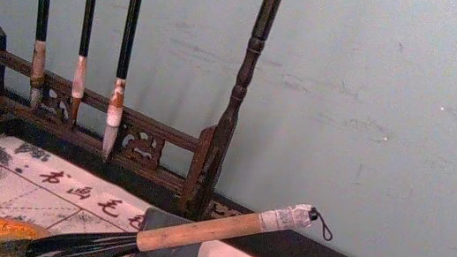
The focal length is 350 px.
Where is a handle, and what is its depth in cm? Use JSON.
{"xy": [295, 216], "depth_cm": 21.6}
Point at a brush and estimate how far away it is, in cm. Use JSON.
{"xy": [57, 253], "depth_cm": 20.8}
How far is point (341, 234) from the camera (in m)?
0.440
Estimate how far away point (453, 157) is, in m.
0.370
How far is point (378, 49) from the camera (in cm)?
35.4
